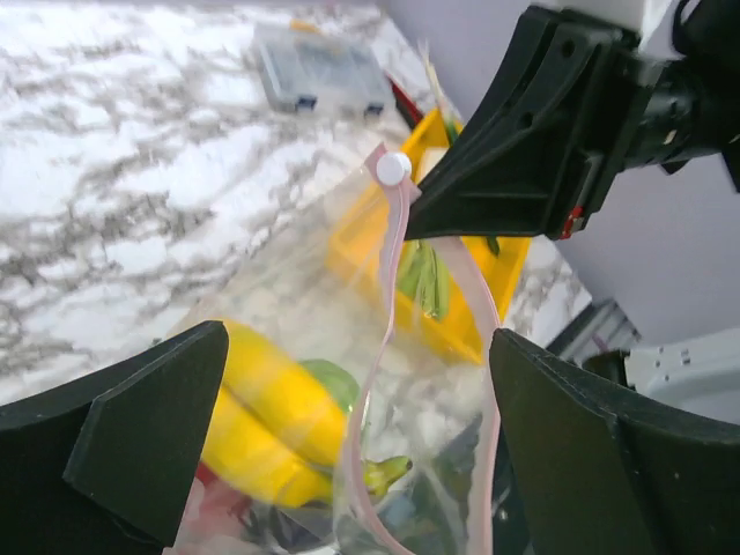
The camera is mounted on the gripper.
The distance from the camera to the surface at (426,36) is 90.3 cm.
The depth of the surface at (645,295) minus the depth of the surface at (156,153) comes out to 27.6 cm.
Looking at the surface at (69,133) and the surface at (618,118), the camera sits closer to the surface at (618,118).
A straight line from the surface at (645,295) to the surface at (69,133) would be 89.1 cm long.
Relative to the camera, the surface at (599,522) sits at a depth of 7.6 cm.
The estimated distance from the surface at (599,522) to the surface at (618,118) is 18.6 cm.
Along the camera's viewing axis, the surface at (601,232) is 81.2 cm out.
